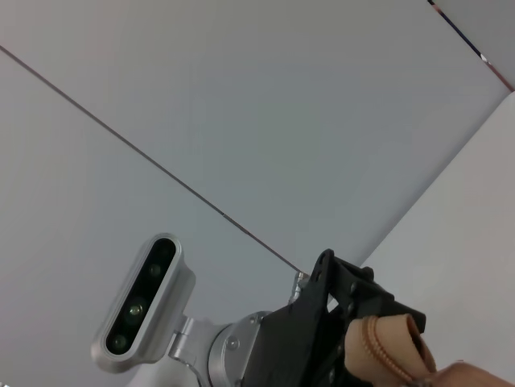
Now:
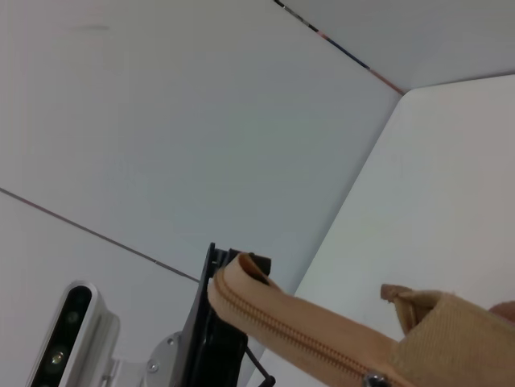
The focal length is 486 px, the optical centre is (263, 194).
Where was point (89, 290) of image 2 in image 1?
[174, 245]
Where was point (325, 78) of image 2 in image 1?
[431, 60]
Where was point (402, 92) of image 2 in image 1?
[512, 89]
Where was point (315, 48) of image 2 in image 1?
[428, 25]
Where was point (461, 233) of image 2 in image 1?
out of view
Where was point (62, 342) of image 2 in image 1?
[142, 294]
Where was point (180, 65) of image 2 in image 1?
[282, 21]
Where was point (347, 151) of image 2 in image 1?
[437, 142]
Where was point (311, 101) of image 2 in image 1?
[411, 81]
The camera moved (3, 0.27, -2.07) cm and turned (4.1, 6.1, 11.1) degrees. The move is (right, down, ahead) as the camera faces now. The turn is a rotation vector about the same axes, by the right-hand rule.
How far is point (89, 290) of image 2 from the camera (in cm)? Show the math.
Same point in image 1: (174, 245)
Lens distortion: small
Corrected for the turn = (174, 245) rotated by (-4.1, -6.1, -11.1) degrees = (134, 304)
Shift in x = 134 - 89 = 45 px
Pixels from centre = 134 - 263 = -129 px
Depth = (focal length * move right - pixels from centre * move ahead) / shift = (486 * 3 - (-129) * (-2.07)) / 45 = (1458 - 267.03) / 45 = 1190.97 / 45 = 26.5 cm
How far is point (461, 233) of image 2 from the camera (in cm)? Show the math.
Same point in image 1: out of view, so can't triangulate
Depth by eye ~ 49.6 cm
